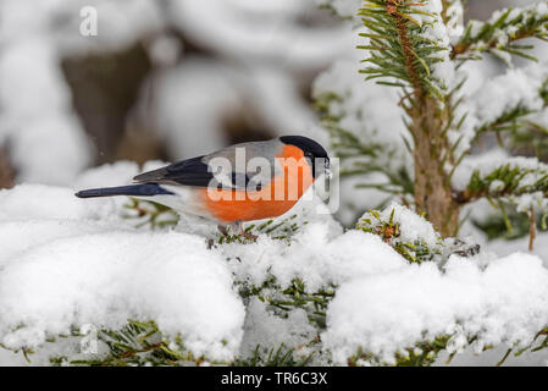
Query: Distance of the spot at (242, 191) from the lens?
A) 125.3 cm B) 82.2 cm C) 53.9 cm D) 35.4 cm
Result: C)
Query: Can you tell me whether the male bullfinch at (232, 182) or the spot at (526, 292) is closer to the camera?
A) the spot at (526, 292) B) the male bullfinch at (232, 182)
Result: A)
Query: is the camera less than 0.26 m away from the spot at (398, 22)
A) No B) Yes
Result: A)
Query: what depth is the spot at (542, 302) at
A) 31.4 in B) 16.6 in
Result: B)
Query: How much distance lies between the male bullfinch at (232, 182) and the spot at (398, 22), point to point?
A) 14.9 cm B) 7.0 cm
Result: A)
